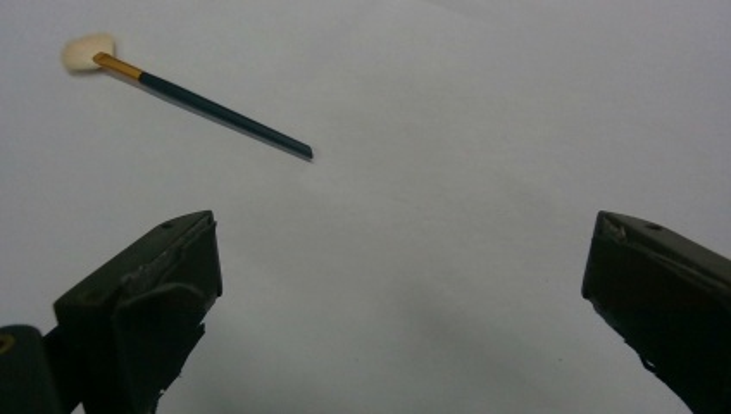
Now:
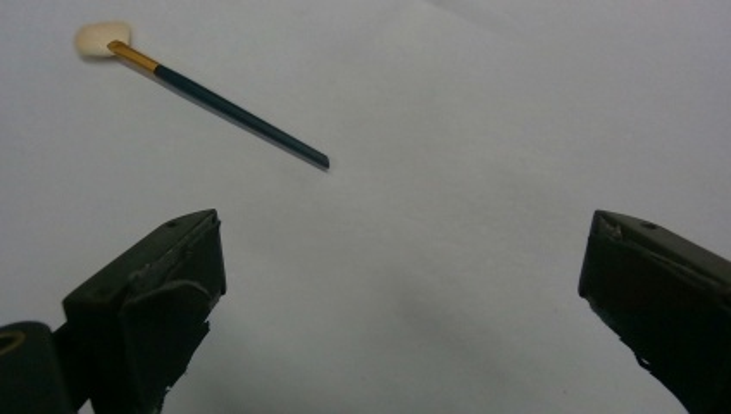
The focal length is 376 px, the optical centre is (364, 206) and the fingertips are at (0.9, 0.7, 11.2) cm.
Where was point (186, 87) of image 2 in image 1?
[170, 91]
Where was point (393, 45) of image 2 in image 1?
[373, 38]
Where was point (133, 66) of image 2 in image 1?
[119, 76]
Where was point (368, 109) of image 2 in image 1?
[350, 100]
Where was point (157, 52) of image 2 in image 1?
[141, 61]
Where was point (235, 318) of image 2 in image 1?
[235, 321]
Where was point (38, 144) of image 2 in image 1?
[30, 155]
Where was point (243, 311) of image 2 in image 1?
[244, 314]
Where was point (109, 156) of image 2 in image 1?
[99, 162]
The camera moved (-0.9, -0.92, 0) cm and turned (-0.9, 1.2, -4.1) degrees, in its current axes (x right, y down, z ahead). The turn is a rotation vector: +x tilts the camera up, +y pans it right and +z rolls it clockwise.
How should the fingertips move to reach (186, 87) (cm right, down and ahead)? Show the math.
In image 1: (170, 91)
Lens distortion: small
Without the rotation = (170, 91) rotated by (0.9, -1.2, 4.1) degrees = (168, 69)
Parallax in x = 168 - 186 = -18 px
Pixels from centre = 168 - 364 = -196 px
Depth = (focal length * move right - pixels from centre * move ahead) / parallax = (376 * (-0.9) - (-196) * 0) / (-18) = (-338.4 - 0) / (-18) = -338.4 / (-18) = 18.8 cm
Right of the camera = (x - centre x) * depth / focal length = (186 - 364) * 18.8 / 376 = -8.9 cm
Down from the camera = (y - centre y) * depth / focal length = (87 - 206) * 18.8 / 376 = -6.0 cm
From the fingertips = (right, down, depth) - fingertips = (-8.9, -6.0, 18.8) - (0.9, 0.7, 11.2) = (-9.8, -6.7, 7.6) cm
If I closed now, would that point be between the fingertips? no
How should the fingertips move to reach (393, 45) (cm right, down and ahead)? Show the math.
In image 1: (373, 38)
Lens distortion: small
Without the rotation = (373, 38) rotated by (0.9, -1.2, 4.1) degrees = (377, 32)
Parallax in x = 377 - 393 = -16 px
Pixels from centre = 377 - 364 = 13 px
Depth = (focal length * move right - pixels from centre * move ahead) / parallax = (376 * (-0.9) - 13 * 0) / (-16) = (-338.4 - 0) / (-16) = -338.4 / (-16) = 21.1 cm
Right of the camera = (x - centre x) * depth / focal length = (393 - 364) * 21.1 / 376 = 1.6 cm
Down from the camera = (y - centre y) * depth / focal length = (45 - 206) * 21.1 / 376 = -9.0 cm
From the fingertips = (right, down, depth) - fingertips = (1.6, -9.0, 21.1) - (0.9, 0.7, 11.2) = (0.7, -9.7, 9.9) cm
If I closed now, would that point be between the fingertips? no
